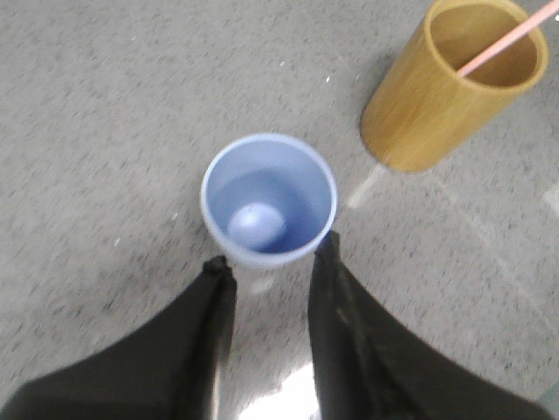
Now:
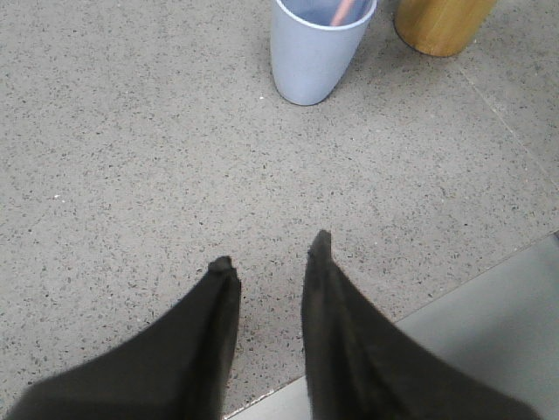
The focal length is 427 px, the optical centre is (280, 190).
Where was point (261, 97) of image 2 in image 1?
hidden
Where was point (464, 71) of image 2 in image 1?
[444, 185]
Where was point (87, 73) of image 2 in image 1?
out of view
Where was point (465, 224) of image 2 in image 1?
hidden
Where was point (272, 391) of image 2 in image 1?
out of view
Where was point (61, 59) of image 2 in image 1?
out of view
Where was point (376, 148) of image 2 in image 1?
hidden
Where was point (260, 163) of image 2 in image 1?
hidden
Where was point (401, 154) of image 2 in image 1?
hidden
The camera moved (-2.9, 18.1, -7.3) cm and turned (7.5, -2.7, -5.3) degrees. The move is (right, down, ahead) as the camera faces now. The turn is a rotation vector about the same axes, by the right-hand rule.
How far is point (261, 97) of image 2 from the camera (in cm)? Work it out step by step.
Same point in image 1: hidden, so can't triangulate
Depth ≈ 40.0 cm
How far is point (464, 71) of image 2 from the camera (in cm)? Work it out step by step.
Same point in image 1: (444, 185)
Lens distortion: small
With the camera's turn undone = (444, 185) rotated by (-7.5, 2.7, 5.3) degrees = (466, 258)
Shift in y = 258 − 71 = 187 px
Pixels from centre = 258 − 190 = 68 px
Depth = (focal length × move down − pixels from centre × move ahead) / shift = (427 × 18.1 − 68 × (-7.3)) / 187 = (7728.7 − (-496.4)) / 187 = 8225.1 / 187 = 44.0 cm
